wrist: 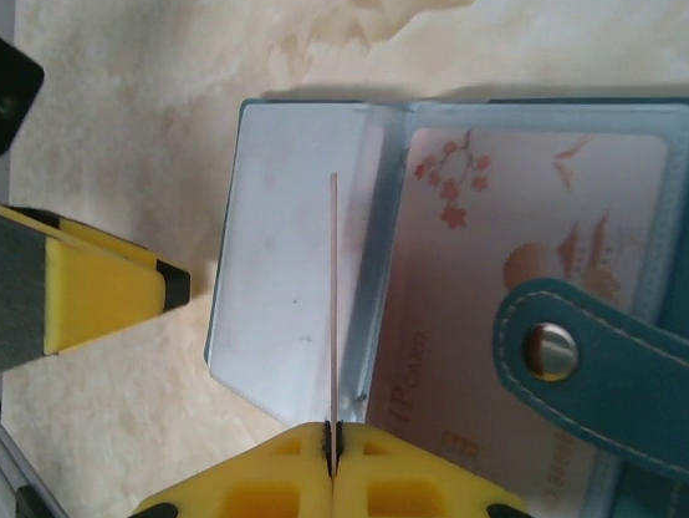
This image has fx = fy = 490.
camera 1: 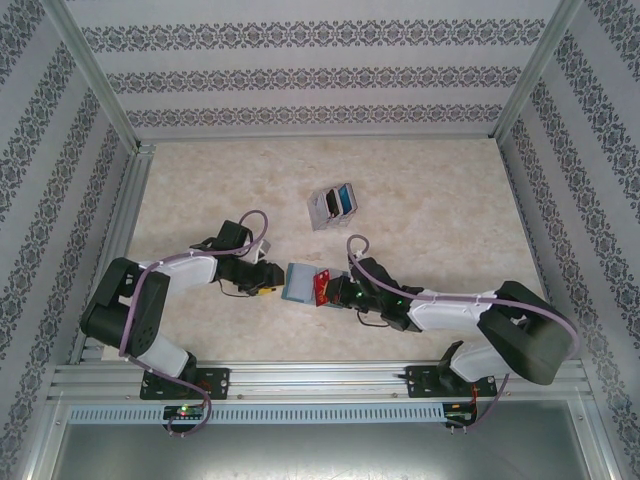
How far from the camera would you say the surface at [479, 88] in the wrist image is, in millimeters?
124 millimeters

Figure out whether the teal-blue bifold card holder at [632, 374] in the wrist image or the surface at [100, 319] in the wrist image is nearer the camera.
the teal-blue bifold card holder at [632, 374] in the wrist image

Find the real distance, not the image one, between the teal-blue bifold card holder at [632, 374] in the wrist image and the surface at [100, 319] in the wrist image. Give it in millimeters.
145 millimeters

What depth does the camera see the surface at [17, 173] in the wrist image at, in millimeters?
472 millimeters

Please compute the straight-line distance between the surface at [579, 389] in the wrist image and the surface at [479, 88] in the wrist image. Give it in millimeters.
76 millimeters

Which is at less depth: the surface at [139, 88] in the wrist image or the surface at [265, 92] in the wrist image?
the surface at [265, 92] in the wrist image

